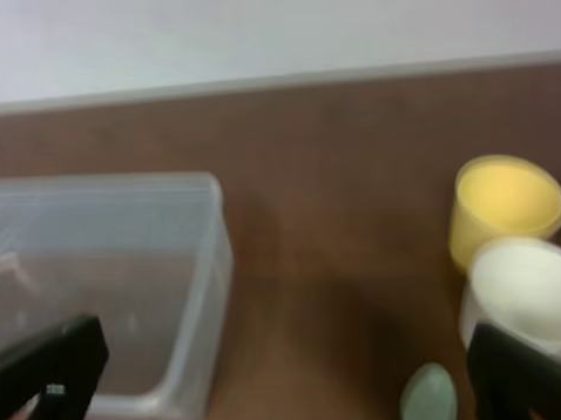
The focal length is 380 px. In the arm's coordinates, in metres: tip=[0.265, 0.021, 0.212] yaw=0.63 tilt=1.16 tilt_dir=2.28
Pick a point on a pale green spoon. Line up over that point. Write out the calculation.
Pale green spoon: at (428, 397)
Going straight down, the gripper lands: below the image
Error right in the image: about 0.072 m
Error up in the image: about 0.046 m
Image right, in the arm's axes = (cos(yaw), sin(yaw)) = (cos(0.63), sin(0.63)) = (0.808, 0.589)
Image up, in the arm's axes = (-sin(yaw), cos(yaw)) = (-0.589, 0.808)
Move = error right * image right + error up * image up = 0.072 * (0.808, 0.589) + 0.046 * (-0.589, 0.808) = (0.031, 0.080) m
New position = tip + move = (0.265, 0.021) + (0.031, 0.080) = (0.296, 0.101) m
Distance to move = sqrt(0.031^2 + 0.080^2) = 0.086 m
Lined up to begin with (within 0.02 m)? 0.086 >= 0.02, so no
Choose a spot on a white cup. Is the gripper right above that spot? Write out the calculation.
White cup: at (538, 298)
Going straight down, the gripper lands: below the image
Error right in the image: about 0.153 m
Error up in the image: about 0.095 m
Image right, in the arm's axes = (cos(yaw), sin(yaw)) = (cos(0.63), sin(0.63)) = (0.808, 0.589)
Image up, in the arm's axes = (-sin(yaw), cos(yaw)) = (-0.589, 0.808)
Move = error right * image right + error up * image up = 0.153 * (0.808, 0.589) + 0.095 * (-0.589, 0.808) = (0.068, 0.167) m
New position = tip + move = (0.265, 0.021) + (0.068, 0.167) = (0.333, 0.188) m
Distance to move = sqrt(0.068^2 + 0.167^2) = 0.180 m
Lined up (within 0.02 m)? 0.180 >= 0.02, so no
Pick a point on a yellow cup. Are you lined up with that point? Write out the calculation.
Yellow cup: at (507, 205)
Going straight down, the gripper lands: below the image
Error right in the image: about 0.161 m
Error up in the image: about 0.175 m
Image right, in the arm's axes = (cos(yaw), sin(yaw)) = (cos(0.63), sin(0.63)) = (0.808, 0.589)
Image up, in the arm's axes = (-sin(yaw), cos(yaw)) = (-0.589, 0.808)
Move = error right * image right + error up * image up = 0.161 * (0.808, 0.589) + 0.175 * (-0.589, 0.808) = (0.027, 0.236) m
New position = tip + move = (0.265, 0.021) + (0.027, 0.236) = (0.292, 0.257) m
Distance to move = sqrt(0.027^2 + 0.236^2) = 0.238 m
Lined up (within 0.02 m)? 0.238 >= 0.02, so no
